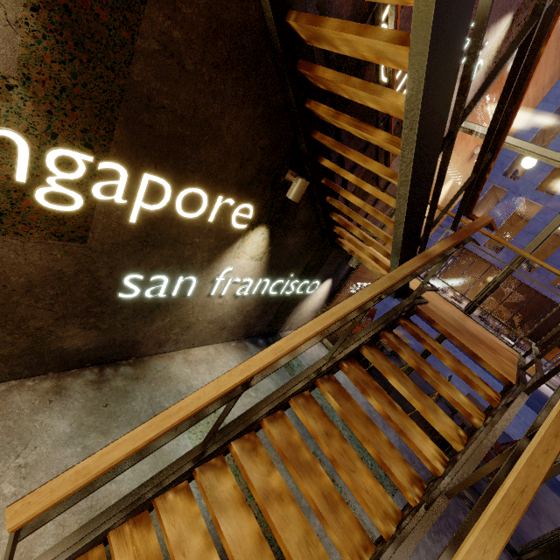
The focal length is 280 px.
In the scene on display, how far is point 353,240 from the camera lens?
12.2 ft

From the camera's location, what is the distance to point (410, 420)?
97.4 inches

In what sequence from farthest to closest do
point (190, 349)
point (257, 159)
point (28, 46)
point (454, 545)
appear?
point (190, 349), point (257, 159), point (28, 46), point (454, 545)

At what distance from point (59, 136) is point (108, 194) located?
457mm

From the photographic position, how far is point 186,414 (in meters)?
1.42

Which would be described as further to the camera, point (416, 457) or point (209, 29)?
point (416, 457)

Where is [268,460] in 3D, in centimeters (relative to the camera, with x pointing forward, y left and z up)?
(222, 9, -143)

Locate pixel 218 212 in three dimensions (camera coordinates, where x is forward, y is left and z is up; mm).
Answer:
(2850, 628, 690)

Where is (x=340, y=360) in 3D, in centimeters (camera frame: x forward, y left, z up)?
(270, -59, -78)

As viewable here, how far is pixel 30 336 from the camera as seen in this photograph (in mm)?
2488

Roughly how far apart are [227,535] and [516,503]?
167 cm

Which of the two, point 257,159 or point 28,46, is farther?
point 257,159

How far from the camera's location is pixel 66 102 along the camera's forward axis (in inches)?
66.3

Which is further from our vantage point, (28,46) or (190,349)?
(190,349)

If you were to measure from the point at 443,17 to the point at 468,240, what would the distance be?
217 cm

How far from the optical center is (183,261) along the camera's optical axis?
298 centimetres

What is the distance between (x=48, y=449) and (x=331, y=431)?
2.41m

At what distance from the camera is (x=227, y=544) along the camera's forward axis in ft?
5.92

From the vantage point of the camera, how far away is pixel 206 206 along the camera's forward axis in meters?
2.69

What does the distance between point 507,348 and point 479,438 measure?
82.5 inches

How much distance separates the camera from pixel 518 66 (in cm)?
185

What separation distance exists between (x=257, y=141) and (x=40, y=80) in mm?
1548

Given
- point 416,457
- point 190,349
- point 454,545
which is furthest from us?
point 416,457
